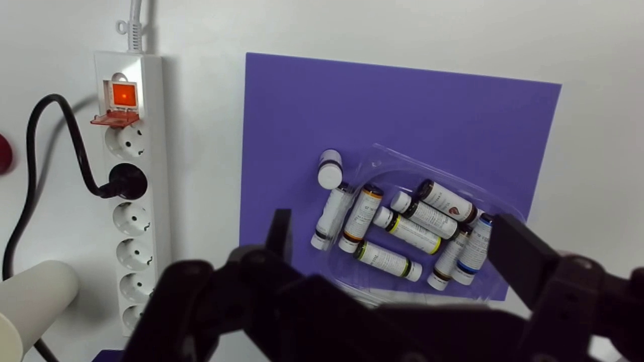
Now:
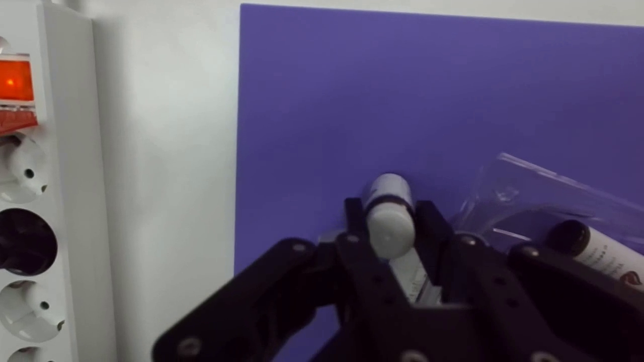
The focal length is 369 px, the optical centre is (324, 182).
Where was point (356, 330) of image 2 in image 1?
on the gripper
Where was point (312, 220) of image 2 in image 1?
[286, 174]
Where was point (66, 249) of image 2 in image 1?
[151, 186]
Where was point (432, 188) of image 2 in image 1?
[354, 158]
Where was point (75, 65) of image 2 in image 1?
[154, 85]
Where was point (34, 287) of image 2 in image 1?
[129, 207]
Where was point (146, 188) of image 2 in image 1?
[190, 153]
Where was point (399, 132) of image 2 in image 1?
[335, 126]
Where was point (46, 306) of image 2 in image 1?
[135, 219]
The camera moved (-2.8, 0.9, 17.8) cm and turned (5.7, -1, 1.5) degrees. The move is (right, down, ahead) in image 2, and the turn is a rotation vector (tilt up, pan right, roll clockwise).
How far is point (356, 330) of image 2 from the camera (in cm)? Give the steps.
In image 1: it moves with the camera, so can't triangulate
Depth by eye ≈ 8.8 cm
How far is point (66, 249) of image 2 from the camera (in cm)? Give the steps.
In image 1: (151, 186)
Lens distortion: small
Corrected for the turn = (151, 186) rotated by (-5.7, 1, -1.5) degrees = (158, 227)
Shift in x = 158 - 66 = 92 px
Pixels from centre = 158 - 324 = -166 px
Depth = (focal length × move right - pixels from centre × move ahead) / shift = (369 × (-2.8) - (-166) × 17.8) / 92 = (-1033.2 - (-2954.8)) / 92 = 1921.6 / 92 = 20.9 cm
